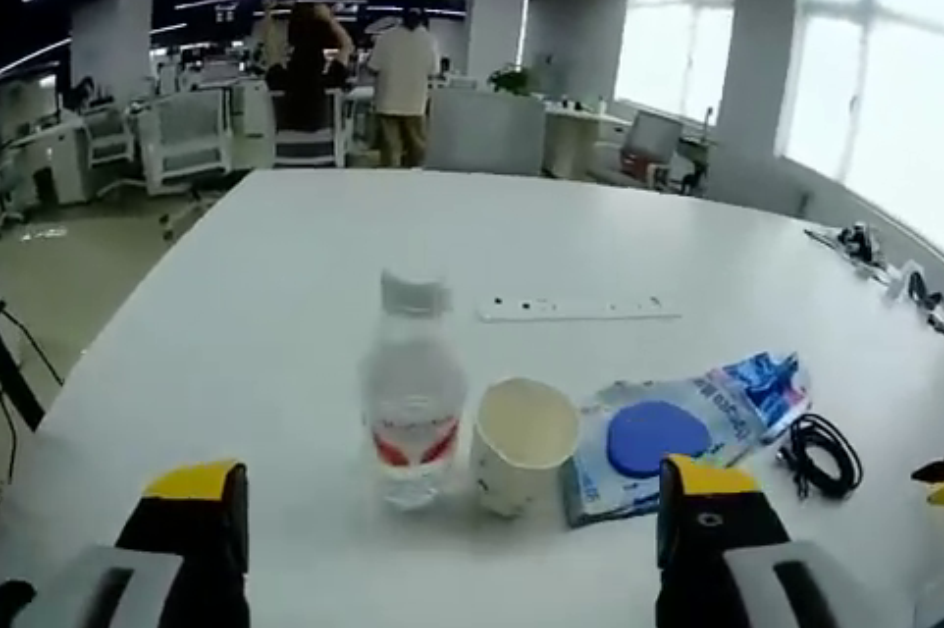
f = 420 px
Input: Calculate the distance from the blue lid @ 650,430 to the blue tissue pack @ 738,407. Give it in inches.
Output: about 4.2 inches
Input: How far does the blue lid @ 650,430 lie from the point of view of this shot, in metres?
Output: about 0.308 metres
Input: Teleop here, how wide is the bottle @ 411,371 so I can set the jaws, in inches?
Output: about 2.0 inches
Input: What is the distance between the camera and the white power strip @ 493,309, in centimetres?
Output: about 47.2 centimetres
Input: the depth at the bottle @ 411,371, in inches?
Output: about 7.4 inches
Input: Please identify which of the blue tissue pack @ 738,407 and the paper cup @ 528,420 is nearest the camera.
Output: the paper cup
